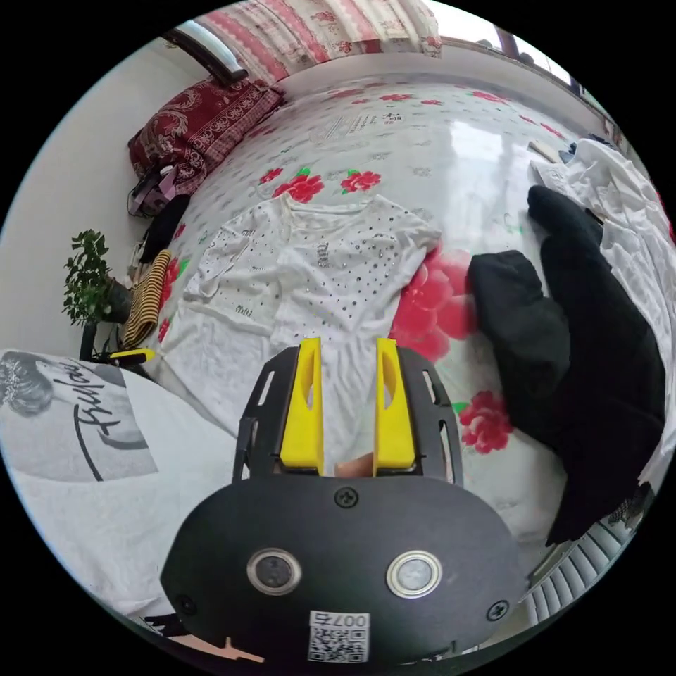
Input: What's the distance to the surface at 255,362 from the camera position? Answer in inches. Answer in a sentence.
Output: The depth of the surface at 255,362 is 11.2 inches.
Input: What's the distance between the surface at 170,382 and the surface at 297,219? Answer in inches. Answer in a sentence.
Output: Between the surface at 170,382 and the surface at 297,219, the distance is 18.0 inches.
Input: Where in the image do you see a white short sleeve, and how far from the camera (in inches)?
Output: 310,282, 10.9 inches
